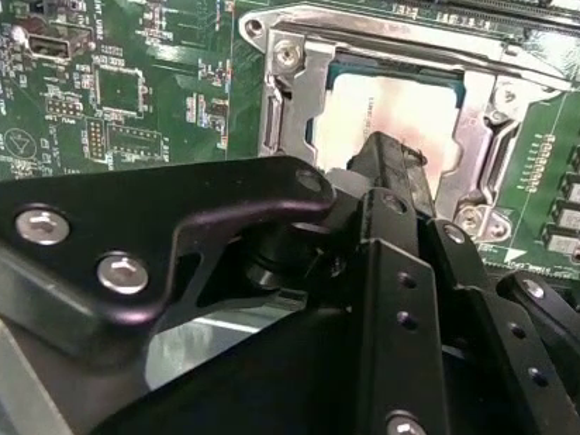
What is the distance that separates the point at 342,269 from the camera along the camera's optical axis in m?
0.107

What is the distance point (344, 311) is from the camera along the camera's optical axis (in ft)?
0.299

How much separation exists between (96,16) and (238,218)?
0.125 metres

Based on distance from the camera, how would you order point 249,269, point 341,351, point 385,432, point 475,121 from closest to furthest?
point 385,432
point 341,351
point 249,269
point 475,121

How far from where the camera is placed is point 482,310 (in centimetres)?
9.4

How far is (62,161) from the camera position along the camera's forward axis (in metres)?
0.220

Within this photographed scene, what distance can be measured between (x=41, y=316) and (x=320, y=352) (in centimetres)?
3.7

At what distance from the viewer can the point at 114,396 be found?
7.0cm

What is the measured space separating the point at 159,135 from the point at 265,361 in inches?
5.72

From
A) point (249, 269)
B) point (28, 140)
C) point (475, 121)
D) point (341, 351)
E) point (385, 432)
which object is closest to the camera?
point (385, 432)

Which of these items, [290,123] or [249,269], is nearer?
[249,269]

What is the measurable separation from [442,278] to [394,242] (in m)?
0.013

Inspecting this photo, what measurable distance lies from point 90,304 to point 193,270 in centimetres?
2.9

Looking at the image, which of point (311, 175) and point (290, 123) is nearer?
point (311, 175)

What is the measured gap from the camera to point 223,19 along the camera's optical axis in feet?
0.586

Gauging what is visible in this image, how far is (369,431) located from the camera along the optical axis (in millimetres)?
61

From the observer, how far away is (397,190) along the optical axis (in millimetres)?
136

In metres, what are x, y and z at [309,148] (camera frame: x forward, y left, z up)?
(0.188, -0.007, 0.023)

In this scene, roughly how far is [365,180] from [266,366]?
2.78 inches

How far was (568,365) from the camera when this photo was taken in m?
0.099

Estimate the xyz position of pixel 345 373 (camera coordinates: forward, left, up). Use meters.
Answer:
(0.075, -0.008, -0.021)

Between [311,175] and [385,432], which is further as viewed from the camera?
[311,175]

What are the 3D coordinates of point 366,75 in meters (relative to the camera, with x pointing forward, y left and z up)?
(0.171, -0.024, 0.044)
